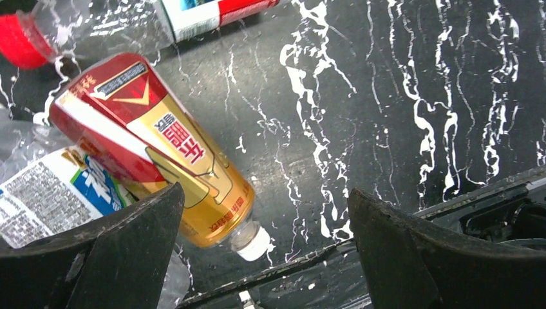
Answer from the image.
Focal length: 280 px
How much reach is still needed along the approach axis to get level with the bottle at (116, 111)? Use m. Reply in plain English.
=> 0.046 m along the approach axis.
right shift needed to reach the bottle at (116, 111)?
=> No.
